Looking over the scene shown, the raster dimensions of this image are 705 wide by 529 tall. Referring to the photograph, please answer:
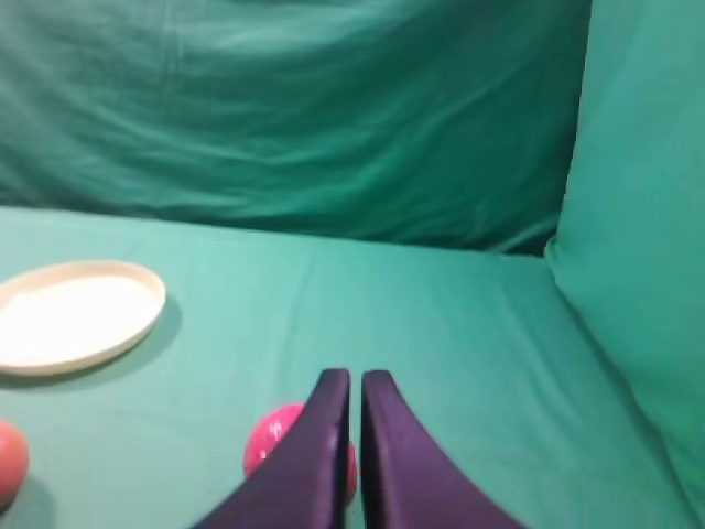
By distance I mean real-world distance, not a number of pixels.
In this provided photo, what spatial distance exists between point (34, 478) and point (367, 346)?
10.03 inches

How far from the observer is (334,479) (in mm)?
81

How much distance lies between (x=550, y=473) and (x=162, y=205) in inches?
19.97

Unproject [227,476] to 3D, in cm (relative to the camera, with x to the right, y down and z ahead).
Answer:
(-8.4, 13.9, 36.0)

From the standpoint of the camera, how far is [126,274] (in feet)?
1.742

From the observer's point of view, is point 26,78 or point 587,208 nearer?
point 587,208

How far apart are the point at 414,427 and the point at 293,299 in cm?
45.0

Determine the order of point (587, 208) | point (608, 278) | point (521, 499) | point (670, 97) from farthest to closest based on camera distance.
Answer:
point (587, 208) > point (608, 278) > point (670, 97) > point (521, 499)

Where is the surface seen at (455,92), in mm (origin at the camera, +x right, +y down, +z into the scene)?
(99, -170, 579)

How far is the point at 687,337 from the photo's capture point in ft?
1.219

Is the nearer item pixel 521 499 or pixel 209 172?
pixel 521 499

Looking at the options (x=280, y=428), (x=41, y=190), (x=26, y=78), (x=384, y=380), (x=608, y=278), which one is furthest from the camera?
(x=41, y=190)

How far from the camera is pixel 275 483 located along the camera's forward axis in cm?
7.9

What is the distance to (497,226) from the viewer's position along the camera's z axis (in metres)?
0.649

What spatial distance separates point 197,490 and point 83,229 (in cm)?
39.0

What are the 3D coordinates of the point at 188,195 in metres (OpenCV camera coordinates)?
(-0.200, -0.073, 0.661)

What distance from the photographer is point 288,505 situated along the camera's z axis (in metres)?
0.074

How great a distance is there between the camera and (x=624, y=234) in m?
0.450

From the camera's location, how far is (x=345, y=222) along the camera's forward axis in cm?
66.2

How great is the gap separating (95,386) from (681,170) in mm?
438

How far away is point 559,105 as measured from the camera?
0.580 m

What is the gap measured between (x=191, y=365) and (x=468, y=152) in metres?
0.360

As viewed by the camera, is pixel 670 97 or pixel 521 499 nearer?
pixel 521 499
